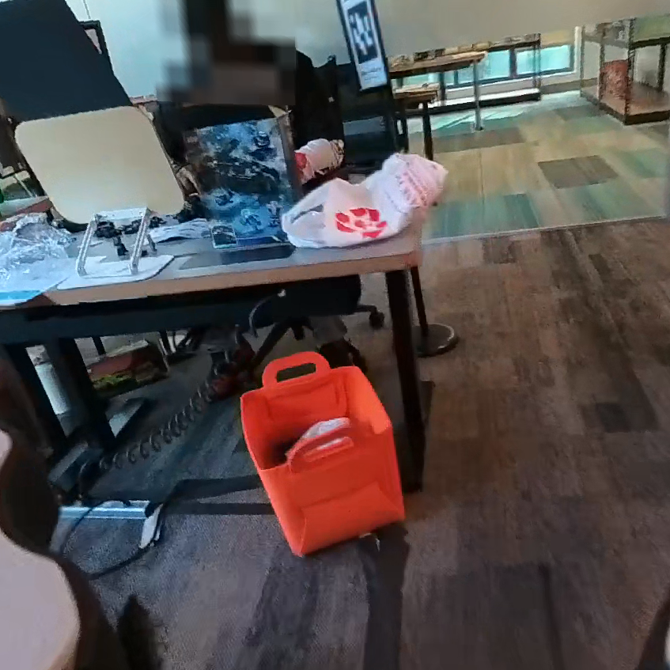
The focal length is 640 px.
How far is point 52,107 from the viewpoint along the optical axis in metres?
1.431

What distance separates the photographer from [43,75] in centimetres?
136.5

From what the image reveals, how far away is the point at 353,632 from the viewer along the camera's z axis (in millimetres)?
1256

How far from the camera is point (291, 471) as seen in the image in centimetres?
137.9

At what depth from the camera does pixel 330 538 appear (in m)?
1.462

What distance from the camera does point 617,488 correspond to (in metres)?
1.520

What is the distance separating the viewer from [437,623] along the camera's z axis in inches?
48.70
